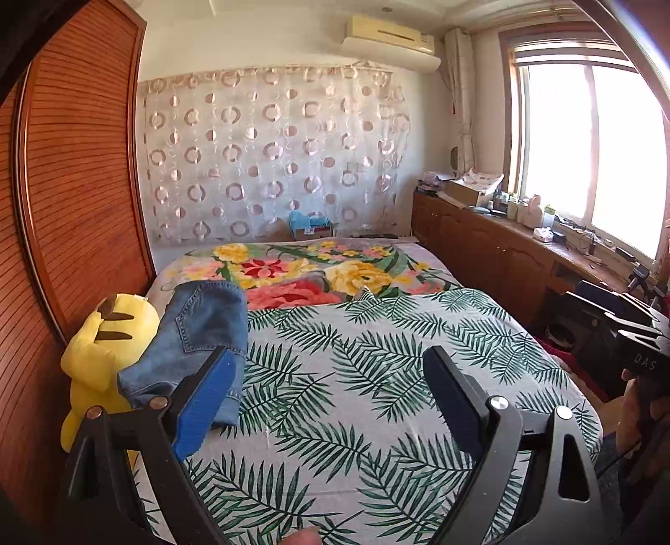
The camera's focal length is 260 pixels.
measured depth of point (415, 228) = 220 cm.
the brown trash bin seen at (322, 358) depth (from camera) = Not found.
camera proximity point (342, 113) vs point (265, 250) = Point (265, 250).
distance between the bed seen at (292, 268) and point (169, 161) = 140 cm.
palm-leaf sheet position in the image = (377, 377)
